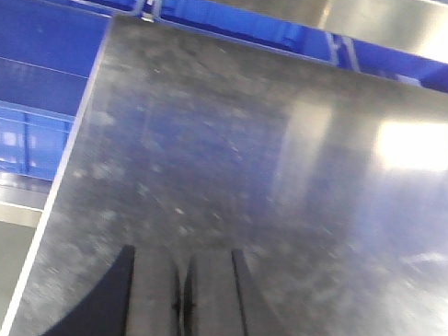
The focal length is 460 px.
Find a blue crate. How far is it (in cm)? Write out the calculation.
Location: (174, 8)
Edge pixels: (154, 3), (334, 48)
Size in the image = √((334 - 154)² + (48 - 3)²) = 186 px
True size ≈ 42.2 cm
Distance from the camera = focal length · true size / size in the image = 460 · 42.2 / 186 = 104.4 cm
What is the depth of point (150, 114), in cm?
40.9
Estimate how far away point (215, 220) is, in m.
0.349
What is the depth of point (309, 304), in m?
0.321
